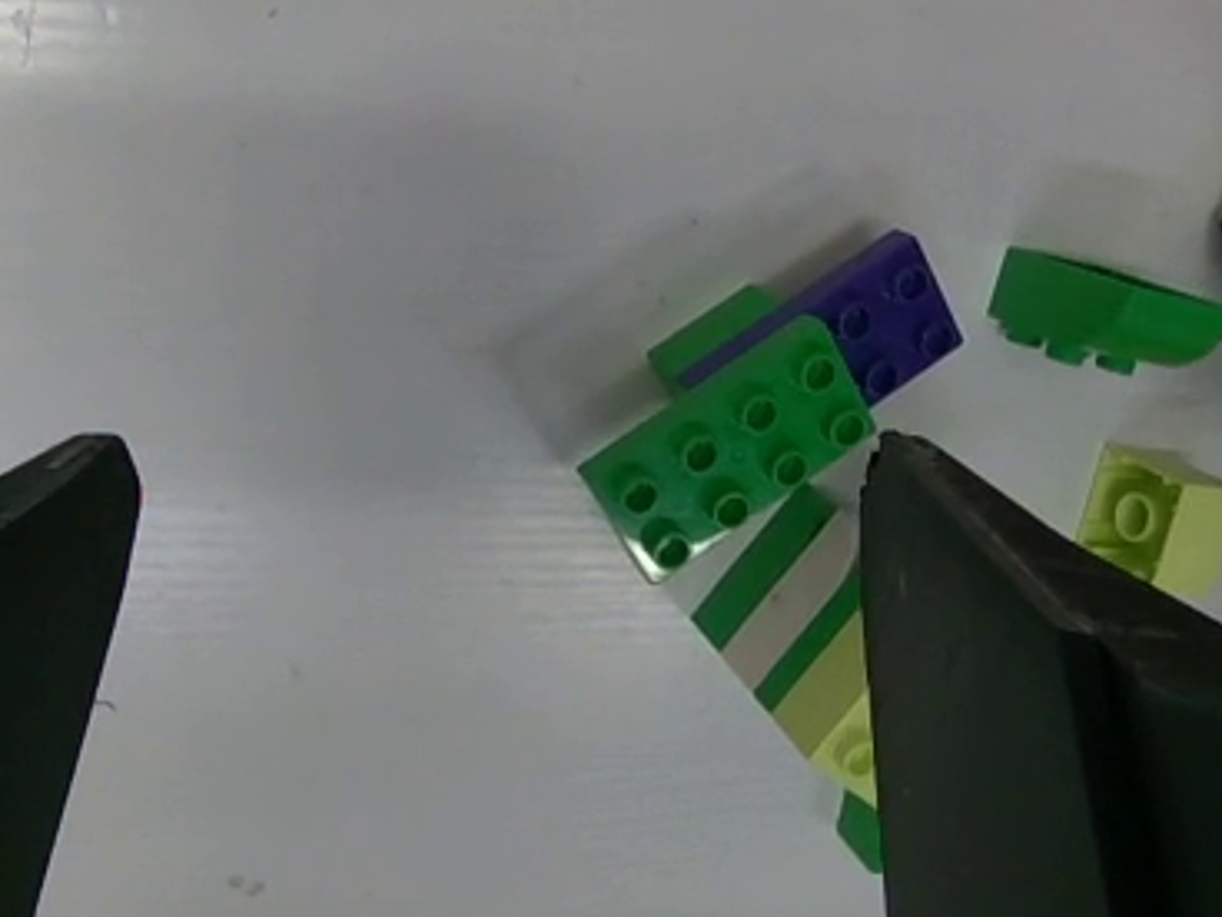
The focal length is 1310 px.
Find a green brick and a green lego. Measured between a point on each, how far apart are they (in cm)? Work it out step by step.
Green brick: pixel (748, 307), depth: about 31.3 cm
Green lego: pixel (1067, 307), depth: about 31.4 cm
Offset in the image plane: about 7.8 cm
Depth offset = 31.4 - 31.3 = 0.1 cm
Straight-line distance = sqrt(offset in the image plane^2 + depth offset^2) = sqrt(7.8^2 + 0.1^2) = 7.8 cm
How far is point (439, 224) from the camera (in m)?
0.296
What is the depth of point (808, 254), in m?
0.323
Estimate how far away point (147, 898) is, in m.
0.321
